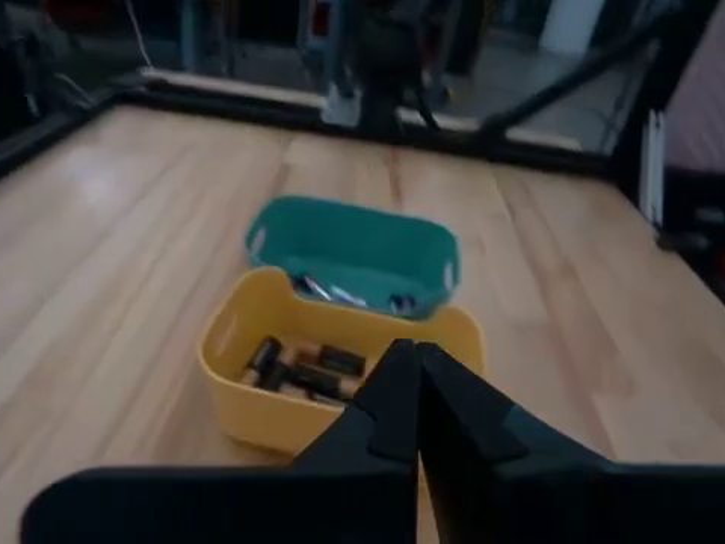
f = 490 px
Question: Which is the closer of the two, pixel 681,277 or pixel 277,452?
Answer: pixel 277,452

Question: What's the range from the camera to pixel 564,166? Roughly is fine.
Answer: about 28 inches

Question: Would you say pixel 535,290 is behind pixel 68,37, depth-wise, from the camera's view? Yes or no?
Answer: no

